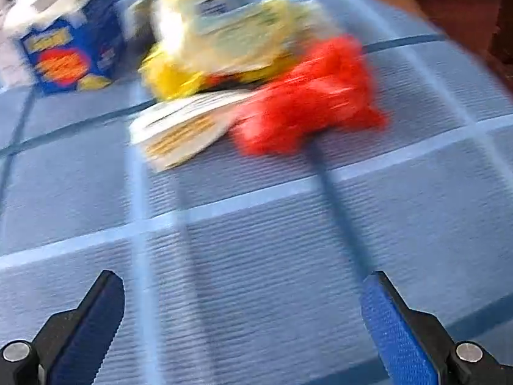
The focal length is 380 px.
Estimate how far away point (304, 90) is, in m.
0.198
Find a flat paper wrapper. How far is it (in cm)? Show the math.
Pixel: (179, 132)
Endpoints: (139, 150), (247, 89)
Apparent size = √((247 - 139)² + (150 - 89)²) = 124 px
True size ≈ 7.5 cm
Distance = focal length × true size / apparent size = 380 × 7.5 / 124 = 23.0 cm
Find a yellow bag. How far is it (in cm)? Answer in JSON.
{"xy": [229, 38], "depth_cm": 22.1}
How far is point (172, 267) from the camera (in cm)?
18.0
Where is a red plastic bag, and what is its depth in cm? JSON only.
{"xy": [305, 104], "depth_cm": 20.0}
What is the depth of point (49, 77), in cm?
28.2
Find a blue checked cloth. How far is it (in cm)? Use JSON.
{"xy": [179, 266], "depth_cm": 18.0}
